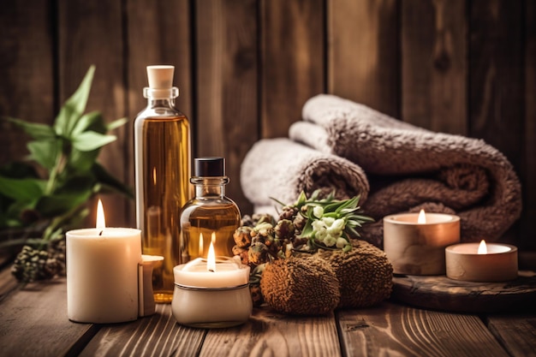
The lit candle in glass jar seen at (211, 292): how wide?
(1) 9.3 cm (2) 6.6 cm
(2) 6.6 cm
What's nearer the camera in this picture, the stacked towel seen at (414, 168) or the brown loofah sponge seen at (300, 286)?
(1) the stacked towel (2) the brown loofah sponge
(2) the brown loofah sponge
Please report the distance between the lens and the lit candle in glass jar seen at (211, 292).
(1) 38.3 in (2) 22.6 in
(1) 38.3 in
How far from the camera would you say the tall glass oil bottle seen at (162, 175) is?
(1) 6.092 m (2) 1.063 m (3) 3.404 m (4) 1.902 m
(2) 1.063 m
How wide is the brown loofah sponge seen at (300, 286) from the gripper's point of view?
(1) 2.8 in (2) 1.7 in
(1) 2.8 in
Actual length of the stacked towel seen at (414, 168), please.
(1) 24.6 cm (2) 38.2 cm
(1) 24.6 cm
